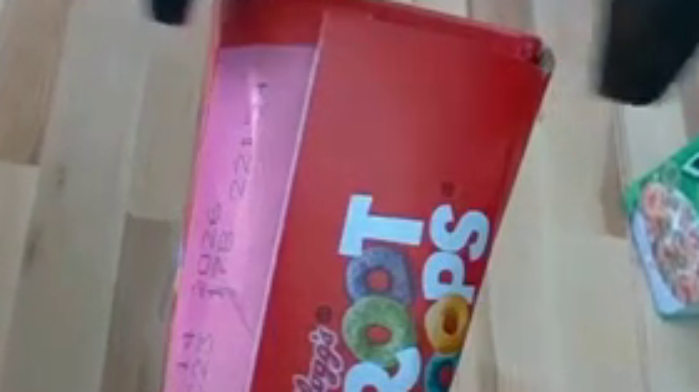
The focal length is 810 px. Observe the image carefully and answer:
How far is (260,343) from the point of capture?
8.0 cm

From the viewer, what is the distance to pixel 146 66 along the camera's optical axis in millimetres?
422

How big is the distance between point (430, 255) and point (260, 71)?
26 mm

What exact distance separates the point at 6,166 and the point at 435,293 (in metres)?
0.34

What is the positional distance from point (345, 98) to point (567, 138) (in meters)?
0.41

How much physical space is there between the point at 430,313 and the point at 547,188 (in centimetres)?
38.9

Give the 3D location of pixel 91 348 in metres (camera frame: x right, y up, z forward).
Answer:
(-0.115, -0.067, 0.345)

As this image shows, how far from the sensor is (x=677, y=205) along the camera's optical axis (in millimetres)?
435

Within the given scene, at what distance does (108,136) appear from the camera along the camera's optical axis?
39.6 centimetres

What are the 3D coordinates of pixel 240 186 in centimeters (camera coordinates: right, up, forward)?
(-1.1, 0.1, 8.4)

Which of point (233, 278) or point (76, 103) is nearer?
point (233, 278)

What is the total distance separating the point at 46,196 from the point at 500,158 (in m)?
0.32

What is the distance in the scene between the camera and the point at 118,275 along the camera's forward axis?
1.196 feet

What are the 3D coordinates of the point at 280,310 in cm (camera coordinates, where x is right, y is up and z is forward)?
(-0.7, -1.2, 8.1)

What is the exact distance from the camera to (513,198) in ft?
1.48

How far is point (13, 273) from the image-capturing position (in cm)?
35.0

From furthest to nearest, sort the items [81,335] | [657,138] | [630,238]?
[657,138] → [630,238] → [81,335]

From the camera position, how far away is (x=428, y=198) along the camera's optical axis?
8.6 centimetres

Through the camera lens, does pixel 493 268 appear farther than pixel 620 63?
Yes

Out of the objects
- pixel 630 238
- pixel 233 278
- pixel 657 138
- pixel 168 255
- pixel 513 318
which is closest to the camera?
pixel 233 278

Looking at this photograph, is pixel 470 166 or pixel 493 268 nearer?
pixel 470 166

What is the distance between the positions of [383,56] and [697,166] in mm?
376

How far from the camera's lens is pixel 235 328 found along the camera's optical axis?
0.08 meters
